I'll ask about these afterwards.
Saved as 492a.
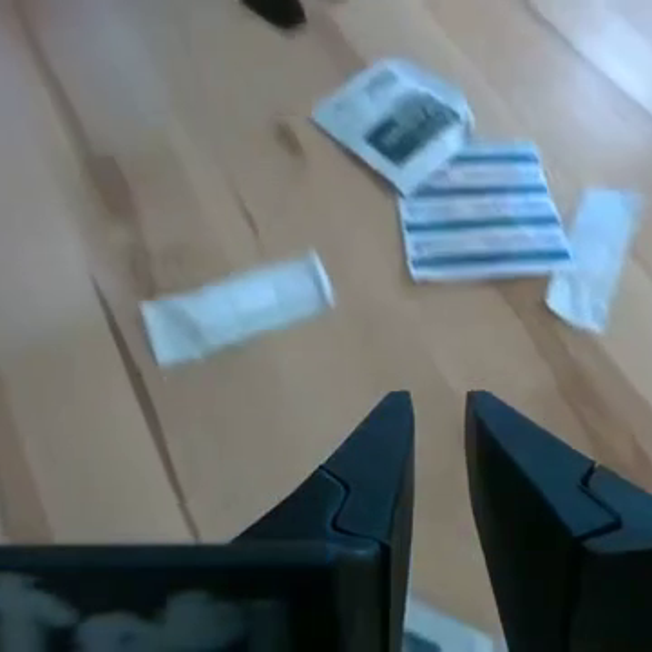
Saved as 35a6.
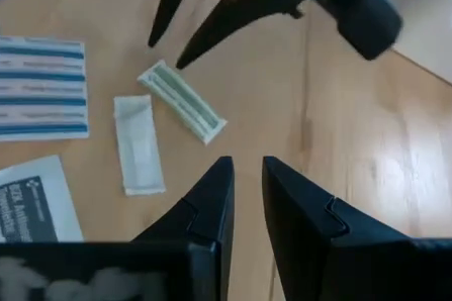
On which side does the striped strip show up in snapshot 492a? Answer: Right.
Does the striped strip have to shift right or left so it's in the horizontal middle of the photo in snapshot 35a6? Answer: Right.
